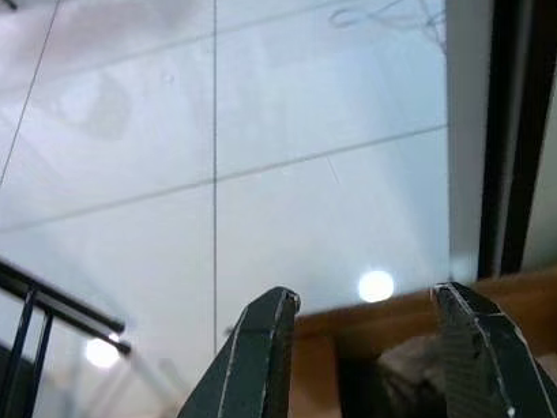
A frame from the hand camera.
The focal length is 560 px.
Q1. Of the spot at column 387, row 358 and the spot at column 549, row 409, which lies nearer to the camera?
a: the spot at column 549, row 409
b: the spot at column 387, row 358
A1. a

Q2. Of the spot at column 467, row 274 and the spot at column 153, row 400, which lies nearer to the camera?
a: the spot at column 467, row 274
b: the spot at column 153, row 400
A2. a

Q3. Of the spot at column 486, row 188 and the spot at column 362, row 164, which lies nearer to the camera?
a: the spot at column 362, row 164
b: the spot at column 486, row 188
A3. b

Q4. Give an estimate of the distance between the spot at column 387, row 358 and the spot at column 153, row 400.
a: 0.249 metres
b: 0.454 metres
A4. b

